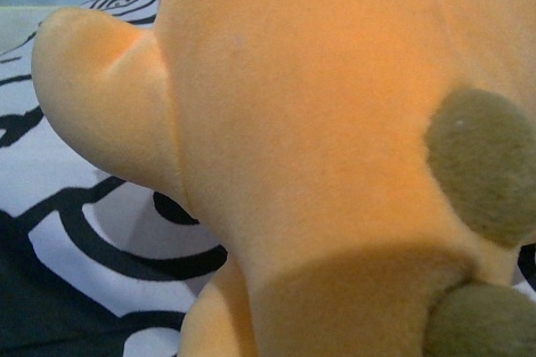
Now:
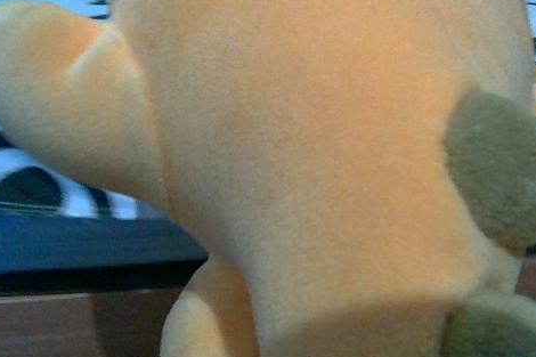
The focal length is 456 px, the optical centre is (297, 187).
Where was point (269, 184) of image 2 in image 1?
moved
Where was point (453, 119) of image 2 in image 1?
moved
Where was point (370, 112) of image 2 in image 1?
moved
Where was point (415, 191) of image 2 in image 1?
moved
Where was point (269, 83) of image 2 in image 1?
moved
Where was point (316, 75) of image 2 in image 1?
moved
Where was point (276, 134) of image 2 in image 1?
moved
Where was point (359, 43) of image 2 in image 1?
moved
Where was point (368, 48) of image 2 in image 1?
moved
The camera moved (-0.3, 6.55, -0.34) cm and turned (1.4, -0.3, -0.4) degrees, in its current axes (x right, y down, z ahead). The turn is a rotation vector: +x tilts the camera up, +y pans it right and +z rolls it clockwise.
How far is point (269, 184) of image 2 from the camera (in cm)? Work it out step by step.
In image 1: it moved, so can't triangulate
Depth by eye ≈ 6.9 cm
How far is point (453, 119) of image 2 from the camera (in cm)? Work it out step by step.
In image 1: it moved, so can't triangulate
Depth by eye ≈ 6.5 cm
